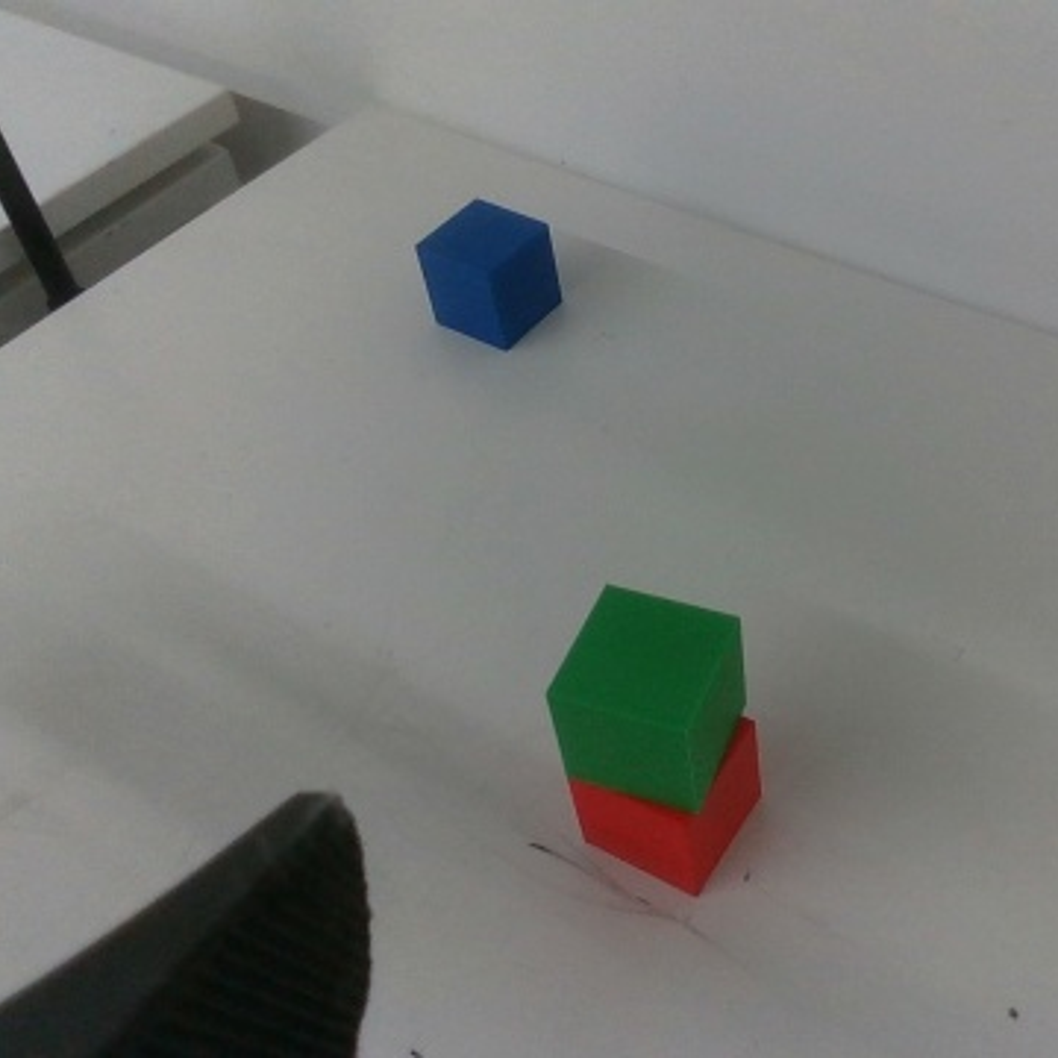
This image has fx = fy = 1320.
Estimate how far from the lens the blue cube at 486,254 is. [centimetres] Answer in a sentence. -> The distance between the lens and the blue cube at 486,254 is 68.6 centimetres.
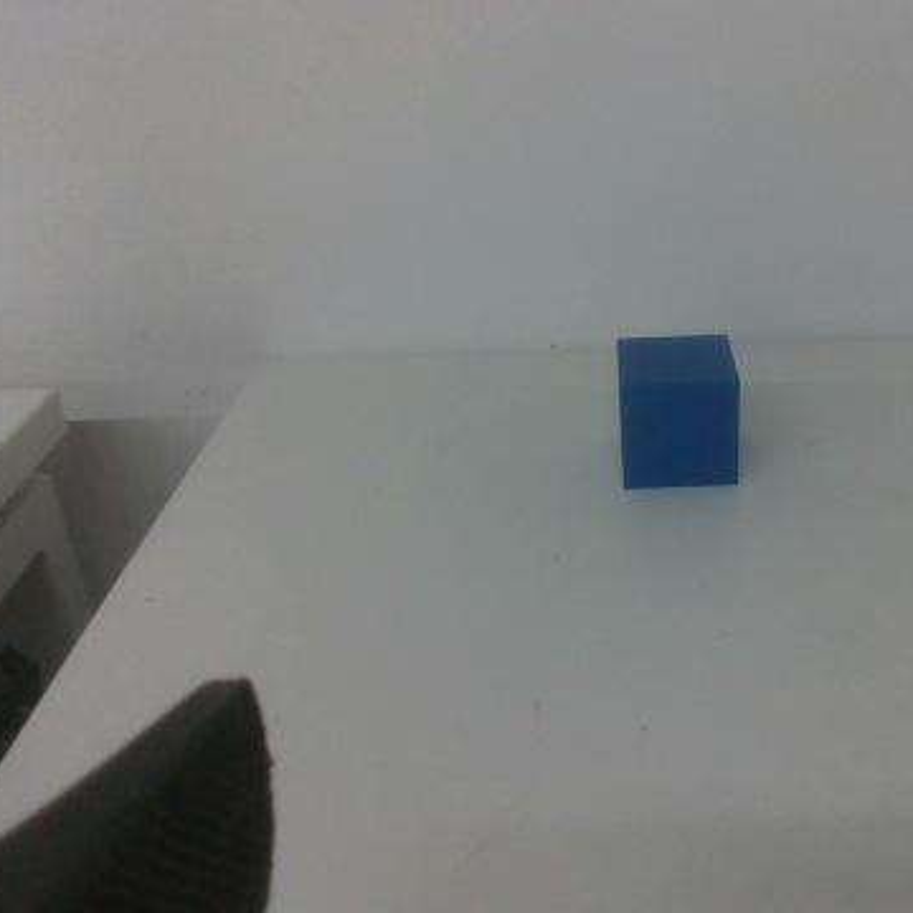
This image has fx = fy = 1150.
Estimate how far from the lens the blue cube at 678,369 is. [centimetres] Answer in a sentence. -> The distance between the lens and the blue cube at 678,369 is 49.3 centimetres.
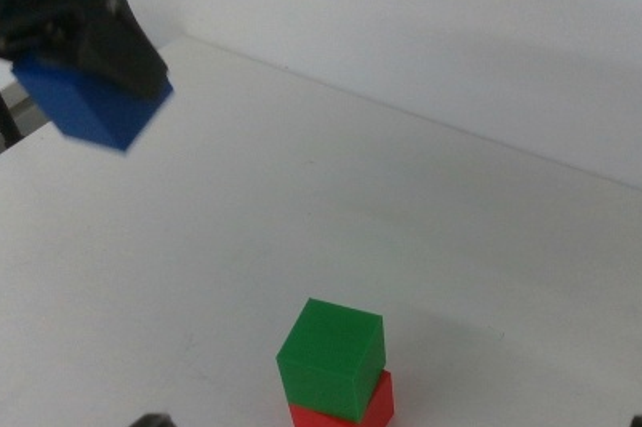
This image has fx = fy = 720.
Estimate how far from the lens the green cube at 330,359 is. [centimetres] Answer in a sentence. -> The distance between the lens and the green cube at 330,359 is 41.5 centimetres.
